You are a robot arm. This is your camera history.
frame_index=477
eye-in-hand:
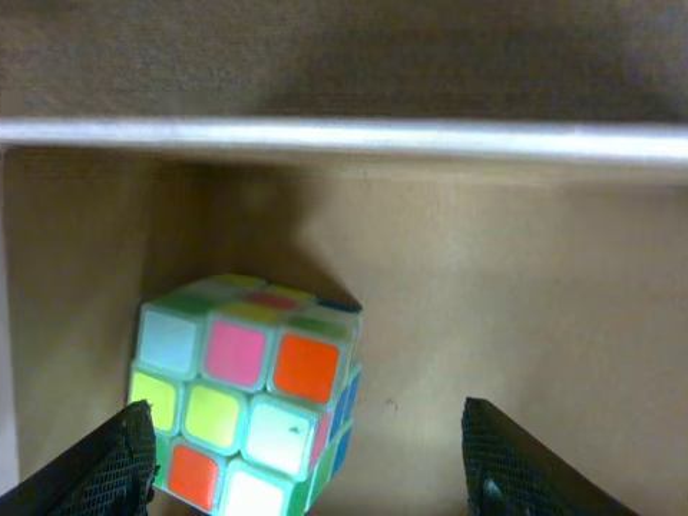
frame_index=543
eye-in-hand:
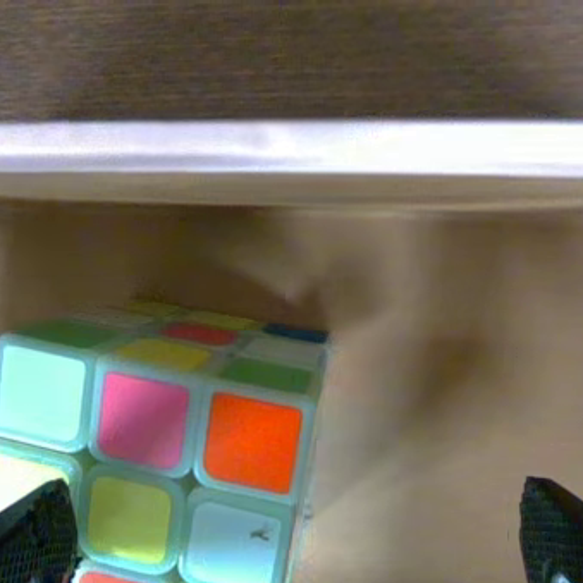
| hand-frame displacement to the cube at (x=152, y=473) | 0.023m left, then 0.003m up, then 0.006m forward |
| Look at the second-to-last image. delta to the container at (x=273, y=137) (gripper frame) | 0.003m left, then 0.058m up, then 0.000m forward |
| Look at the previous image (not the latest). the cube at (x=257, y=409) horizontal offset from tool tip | 0.010m left |
